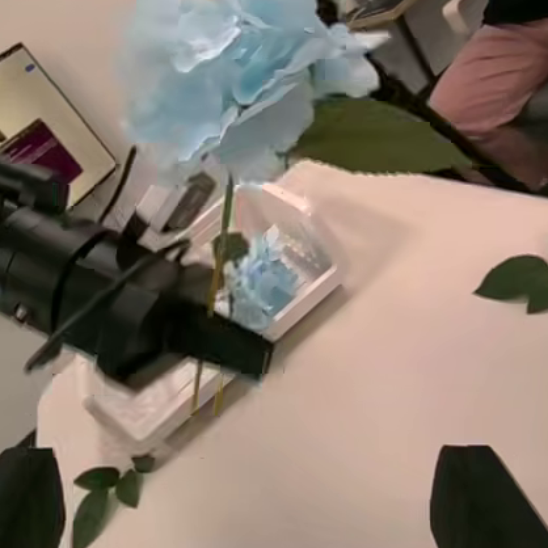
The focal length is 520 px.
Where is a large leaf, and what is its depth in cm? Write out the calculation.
Location: (517, 277)
Endpoints: (495, 300), (533, 255)
Span in the image = √((533 − 495)² + (300 − 255)²) = 59 px
Real span ≈ 5.7 cm
Depth = focal length × real span / span in the image = 520 × 5.7 / 59 = 50.2 cm
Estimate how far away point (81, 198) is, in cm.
218.3
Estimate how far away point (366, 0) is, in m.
1.84
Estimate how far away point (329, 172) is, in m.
0.95
